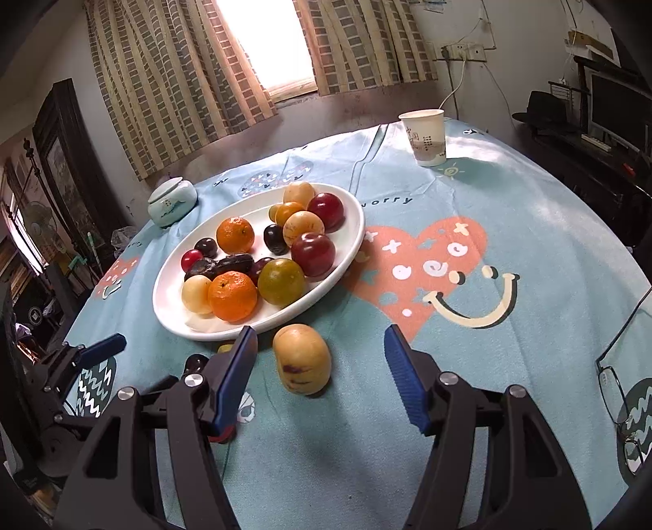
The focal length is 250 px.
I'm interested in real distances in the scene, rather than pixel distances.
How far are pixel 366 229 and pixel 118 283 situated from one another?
482 mm

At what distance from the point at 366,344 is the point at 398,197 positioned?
20.0cm

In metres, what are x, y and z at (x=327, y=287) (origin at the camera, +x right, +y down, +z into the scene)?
(0.003, 0.015, 0.184)

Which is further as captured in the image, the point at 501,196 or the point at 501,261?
the point at 501,196

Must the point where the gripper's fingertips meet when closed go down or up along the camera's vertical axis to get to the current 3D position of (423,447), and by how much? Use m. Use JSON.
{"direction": "down", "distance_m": 0.064}

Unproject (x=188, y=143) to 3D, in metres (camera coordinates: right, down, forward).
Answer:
(-0.656, -0.602, 0.994)

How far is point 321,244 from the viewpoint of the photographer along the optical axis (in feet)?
0.69

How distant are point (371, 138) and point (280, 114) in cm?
66.2

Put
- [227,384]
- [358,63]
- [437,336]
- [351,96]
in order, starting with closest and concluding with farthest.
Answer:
[227,384]
[437,336]
[358,63]
[351,96]

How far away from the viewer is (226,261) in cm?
22.9

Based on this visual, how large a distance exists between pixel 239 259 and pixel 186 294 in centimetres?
6.4

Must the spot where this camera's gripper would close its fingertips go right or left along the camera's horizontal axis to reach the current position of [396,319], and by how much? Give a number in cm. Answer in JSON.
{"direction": "right", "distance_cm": 5.3}

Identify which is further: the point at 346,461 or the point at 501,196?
the point at 501,196

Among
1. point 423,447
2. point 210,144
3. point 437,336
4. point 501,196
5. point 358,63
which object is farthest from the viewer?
point 210,144

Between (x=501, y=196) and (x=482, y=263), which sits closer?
(x=482, y=263)

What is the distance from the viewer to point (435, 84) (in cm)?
77.1

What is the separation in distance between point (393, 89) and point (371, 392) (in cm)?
109.9

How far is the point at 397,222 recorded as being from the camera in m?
0.26

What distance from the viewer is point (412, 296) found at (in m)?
0.19

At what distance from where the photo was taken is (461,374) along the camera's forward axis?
12.9 centimetres

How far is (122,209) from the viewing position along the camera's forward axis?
1.28 m

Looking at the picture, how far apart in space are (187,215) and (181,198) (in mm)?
46

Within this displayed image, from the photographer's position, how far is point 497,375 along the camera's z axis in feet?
0.38

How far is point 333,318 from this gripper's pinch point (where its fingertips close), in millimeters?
67

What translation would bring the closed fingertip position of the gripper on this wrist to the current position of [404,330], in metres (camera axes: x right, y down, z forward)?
(0.056, 0.009, 0.038)

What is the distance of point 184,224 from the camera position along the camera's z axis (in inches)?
18.50

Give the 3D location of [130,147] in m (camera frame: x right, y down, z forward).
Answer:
(-1.045, -0.646, 0.946)
